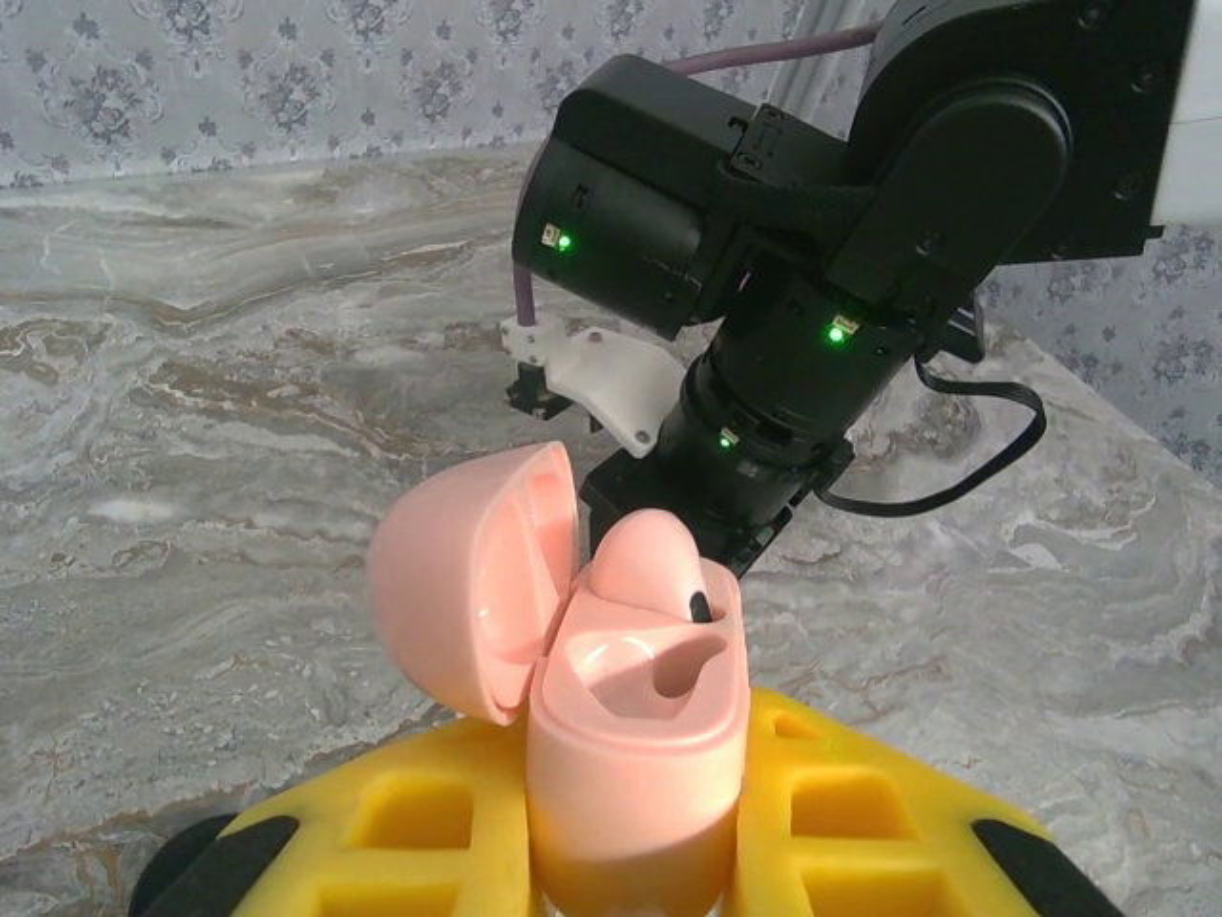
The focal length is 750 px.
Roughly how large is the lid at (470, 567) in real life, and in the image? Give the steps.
Real span ≈ 2.6 cm
Endpoints: (420, 689), (519, 449)
Span in pixels = √((519 - 420)² + (689 - 449)²) = 260 px
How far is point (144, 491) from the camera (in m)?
0.34
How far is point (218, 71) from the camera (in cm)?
49.3
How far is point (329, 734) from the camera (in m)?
0.29
